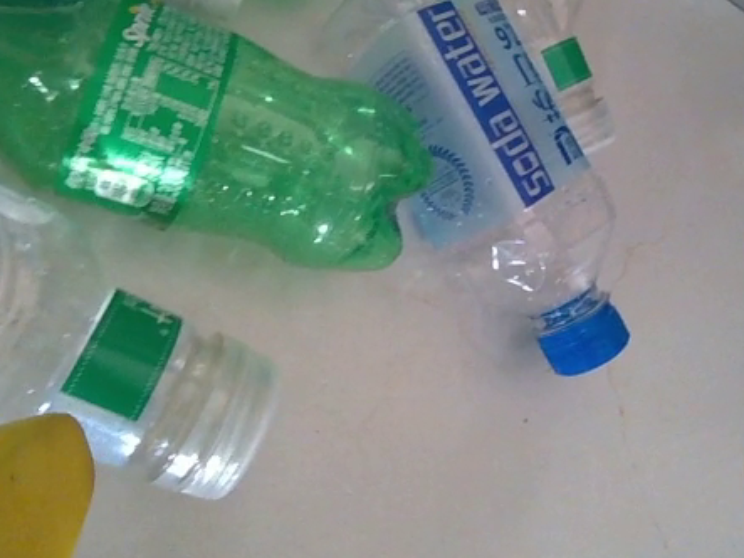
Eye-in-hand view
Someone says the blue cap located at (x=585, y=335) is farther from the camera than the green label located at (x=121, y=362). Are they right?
yes
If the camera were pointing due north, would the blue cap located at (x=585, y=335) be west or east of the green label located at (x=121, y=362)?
east
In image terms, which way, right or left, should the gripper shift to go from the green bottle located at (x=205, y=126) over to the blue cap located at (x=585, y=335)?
right
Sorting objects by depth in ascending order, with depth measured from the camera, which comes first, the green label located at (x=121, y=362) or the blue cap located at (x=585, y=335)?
the green label
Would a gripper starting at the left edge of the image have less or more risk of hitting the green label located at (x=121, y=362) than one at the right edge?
more
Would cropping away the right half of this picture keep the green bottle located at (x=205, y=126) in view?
yes
